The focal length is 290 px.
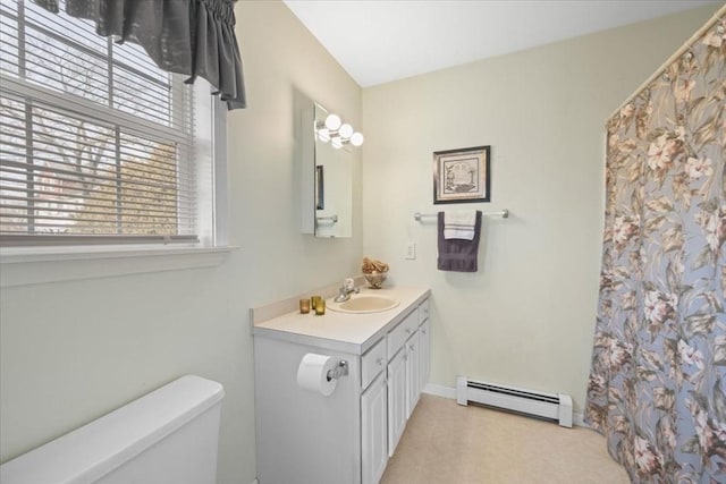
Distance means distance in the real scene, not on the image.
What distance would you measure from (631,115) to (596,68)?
0.49 m

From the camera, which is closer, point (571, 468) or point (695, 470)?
point (695, 470)

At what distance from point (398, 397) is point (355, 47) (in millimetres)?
2127

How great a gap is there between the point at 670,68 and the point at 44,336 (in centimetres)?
234

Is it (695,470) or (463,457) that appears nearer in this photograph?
(695,470)

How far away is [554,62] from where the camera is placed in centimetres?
186

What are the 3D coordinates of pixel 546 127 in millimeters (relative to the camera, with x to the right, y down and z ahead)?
(1193, -746, 1889)

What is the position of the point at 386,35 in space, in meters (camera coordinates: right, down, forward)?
(0.14, -1.26, 1.77)

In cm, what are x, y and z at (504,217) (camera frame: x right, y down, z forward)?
(96, -17, 198)

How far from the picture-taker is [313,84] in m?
1.77

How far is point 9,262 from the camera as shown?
65cm

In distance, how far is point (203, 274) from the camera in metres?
1.12

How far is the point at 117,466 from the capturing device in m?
0.69

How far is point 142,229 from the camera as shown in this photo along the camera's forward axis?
980 mm

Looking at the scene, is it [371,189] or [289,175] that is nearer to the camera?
[289,175]

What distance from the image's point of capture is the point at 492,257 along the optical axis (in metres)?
2.04

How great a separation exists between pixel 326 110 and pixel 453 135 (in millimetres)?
939

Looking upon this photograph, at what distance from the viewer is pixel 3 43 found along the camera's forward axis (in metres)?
0.69

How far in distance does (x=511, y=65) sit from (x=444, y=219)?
112cm

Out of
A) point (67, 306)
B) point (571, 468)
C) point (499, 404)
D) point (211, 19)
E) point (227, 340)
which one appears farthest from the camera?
point (499, 404)

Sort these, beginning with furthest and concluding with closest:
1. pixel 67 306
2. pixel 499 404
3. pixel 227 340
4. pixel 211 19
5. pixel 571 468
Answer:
1. pixel 499 404
2. pixel 571 468
3. pixel 227 340
4. pixel 211 19
5. pixel 67 306

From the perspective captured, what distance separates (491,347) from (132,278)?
6.89ft

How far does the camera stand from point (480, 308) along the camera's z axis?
2.08 m
